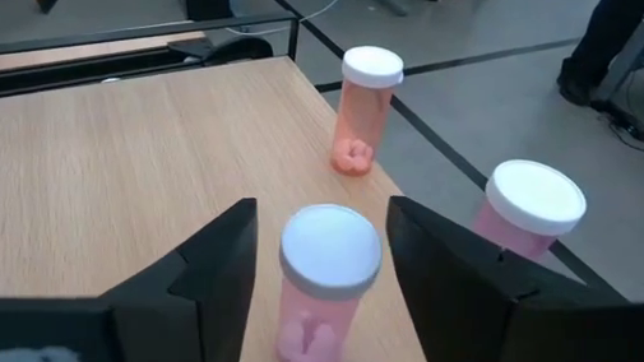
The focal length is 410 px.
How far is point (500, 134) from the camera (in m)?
1.922
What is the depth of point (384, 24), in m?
2.797
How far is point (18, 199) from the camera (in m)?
0.187
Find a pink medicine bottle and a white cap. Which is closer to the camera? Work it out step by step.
Pink medicine bottle: at (373, 64), depth ≈ 18.1 cm
White cap: at (537, 198), depth ≈ 12.3 cm
Comparison: 12.3 < 18.1
Closer: white cap
